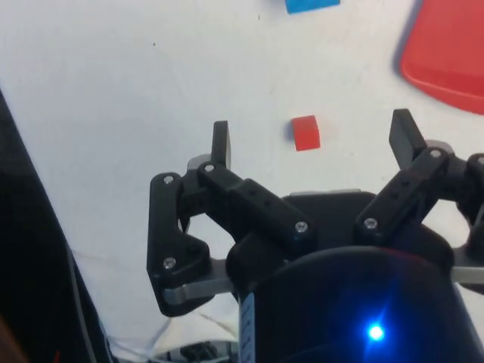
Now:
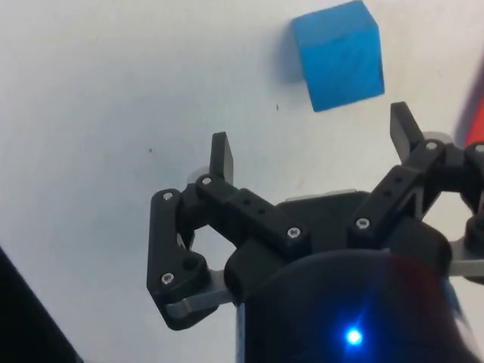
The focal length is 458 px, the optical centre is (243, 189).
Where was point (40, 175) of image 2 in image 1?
[60, 57]
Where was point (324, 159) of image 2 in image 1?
[292, 71]
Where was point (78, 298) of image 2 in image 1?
[74, 182]
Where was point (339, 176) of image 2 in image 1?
[302, 87]
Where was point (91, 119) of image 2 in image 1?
[110, 11]
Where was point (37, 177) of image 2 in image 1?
[57, 59]
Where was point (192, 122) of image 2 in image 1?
[191, 23]
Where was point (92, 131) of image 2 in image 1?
[109, 22]
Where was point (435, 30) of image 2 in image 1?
out of view
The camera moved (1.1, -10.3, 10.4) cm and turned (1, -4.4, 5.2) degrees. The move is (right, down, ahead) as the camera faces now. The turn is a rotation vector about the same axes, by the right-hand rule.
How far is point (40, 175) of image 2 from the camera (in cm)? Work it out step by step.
Same point in image 1: (60, 57)
Lens distortion: small
Without the rotation = (60, 57) rotated by (-1, 4.4, -5.2) degrees = (90, 84)
Disparity in y = 84 − 175 = -91 px
Pixels from centre = 84 − 189 = -105 px
Depth = (focal length × move down − pixels from centre × move ahead) ÷ disparity = (458 × (-10.3) − (-105) × 10.4) ÷ (-91) = (-4717.4 − (-1092)) ÷ (-91) = -3625.4 ÷ (-91) = 39.8 cm
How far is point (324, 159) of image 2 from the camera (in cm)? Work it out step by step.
Same point in image 1: (292, 71)
Lens distortion: small
Without the rotation = (292, 71) rotated by (-1, 4.4, -5.2) degrees = (317, 73)
Disparity in y = 73 − 159 = -86 px
Pixels from centre = 73 − 189 = -116 px
Depth = (focal length × move down − pixels from centre × move ahead) ÷ disparity = (458 × (-10.3) − (-116) × 10.4) ÷ (-86) = (-4717.4 − (-1206.4)) ÷ (-86) = -3511 ÷ (-86) = 40.8 cm
